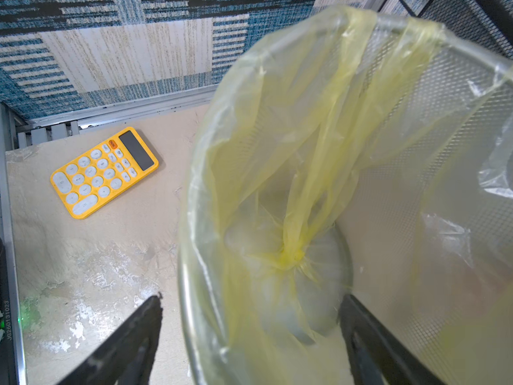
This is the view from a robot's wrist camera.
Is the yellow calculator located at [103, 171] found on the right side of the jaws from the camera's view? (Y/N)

N

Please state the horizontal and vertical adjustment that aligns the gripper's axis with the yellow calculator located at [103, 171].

23.4 centimeters left / 4.8 centimeters down.

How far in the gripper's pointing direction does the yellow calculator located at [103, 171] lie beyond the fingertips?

25.5 centimeters forward.

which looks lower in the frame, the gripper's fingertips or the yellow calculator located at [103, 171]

The gripper's fingertips.

